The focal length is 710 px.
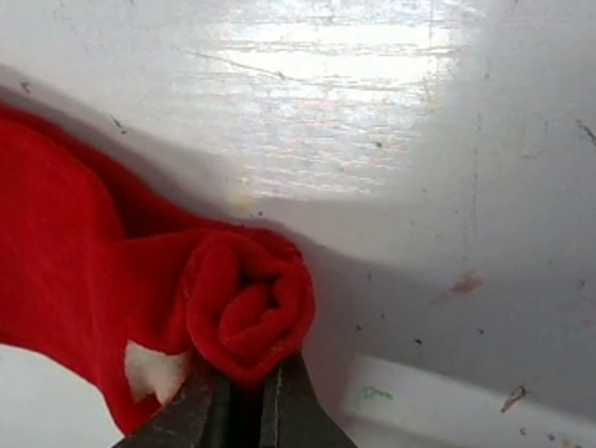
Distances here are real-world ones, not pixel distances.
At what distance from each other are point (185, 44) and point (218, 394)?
6.5 cm

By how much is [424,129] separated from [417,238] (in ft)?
0.071

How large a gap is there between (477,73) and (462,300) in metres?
0.043

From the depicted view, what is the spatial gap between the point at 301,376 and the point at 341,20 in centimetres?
5.9

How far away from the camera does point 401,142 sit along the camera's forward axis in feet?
0.402

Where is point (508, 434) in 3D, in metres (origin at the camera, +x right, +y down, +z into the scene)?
(0.043, 0.043, 0.144)

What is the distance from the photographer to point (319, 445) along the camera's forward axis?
8.8 centimetres

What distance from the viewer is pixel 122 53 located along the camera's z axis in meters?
0.141

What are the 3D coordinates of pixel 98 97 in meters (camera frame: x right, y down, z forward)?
(-0.042, -0.026, 0.150)

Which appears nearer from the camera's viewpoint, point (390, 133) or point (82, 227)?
point (390, 133)

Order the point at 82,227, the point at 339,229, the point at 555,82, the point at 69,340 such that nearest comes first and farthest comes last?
the point at 555,82 < the point at 339,229 < the point at 82,227 < the point at 69,340

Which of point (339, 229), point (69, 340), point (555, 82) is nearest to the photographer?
point (555, 82)

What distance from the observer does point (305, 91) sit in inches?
4.97

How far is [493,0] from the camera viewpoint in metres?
0.104

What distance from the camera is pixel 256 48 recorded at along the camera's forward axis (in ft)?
0.415

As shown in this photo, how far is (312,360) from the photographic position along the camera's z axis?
0.160 meters

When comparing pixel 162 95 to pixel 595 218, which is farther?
pixel 162 95

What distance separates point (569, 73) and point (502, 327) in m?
0.049

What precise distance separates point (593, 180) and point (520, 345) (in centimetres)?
3.7

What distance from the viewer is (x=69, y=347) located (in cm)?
18.6

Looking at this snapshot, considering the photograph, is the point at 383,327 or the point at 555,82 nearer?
the point at 555,82

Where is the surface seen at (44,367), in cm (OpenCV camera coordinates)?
(-8.0, 4.5, 22.1)

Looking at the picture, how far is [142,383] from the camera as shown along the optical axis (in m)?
0.160
